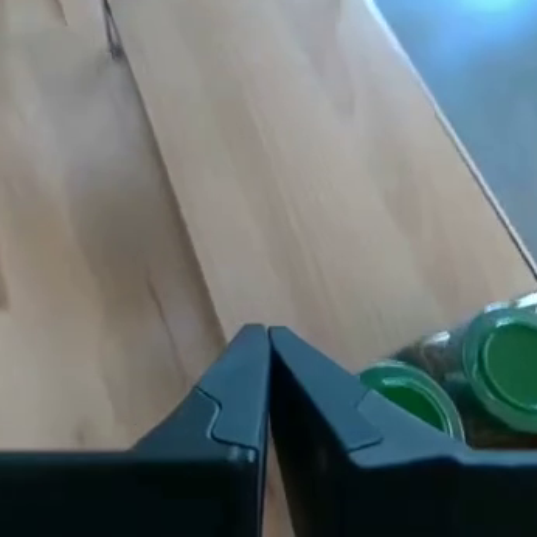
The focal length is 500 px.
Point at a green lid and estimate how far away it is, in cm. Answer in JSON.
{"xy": [523, 367], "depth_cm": 17.1}
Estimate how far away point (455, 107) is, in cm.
147.8
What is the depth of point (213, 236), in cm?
29.9
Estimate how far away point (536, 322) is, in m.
0.177
